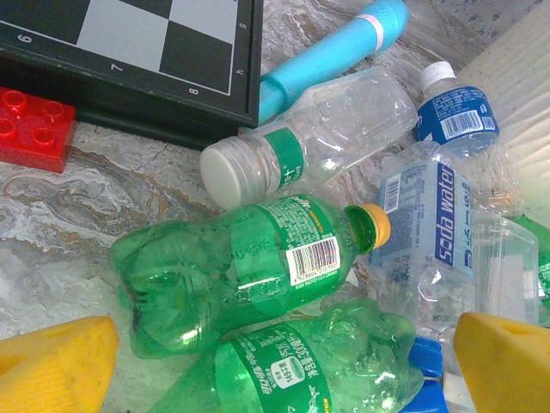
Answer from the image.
Hey, can you tell me whether the gripper is to the left of the yellow cap seen at (377, 225)? (yes/no)
Yes.
Does the distance from the fingertips to the red building block seen at (30, 129), in a straight line, come to more than 0.3 m? (yes/no)
No.
To bring the teal wand seen at (331, 56) over to the red building block seen at (30, 129), does the robot need to move it down or up in the image?
down
Is the gap between the gripper fingertips and the checkerboard seen at (129, 43) at most 0.08 m, measured in a straight line? (yes/no)
No.
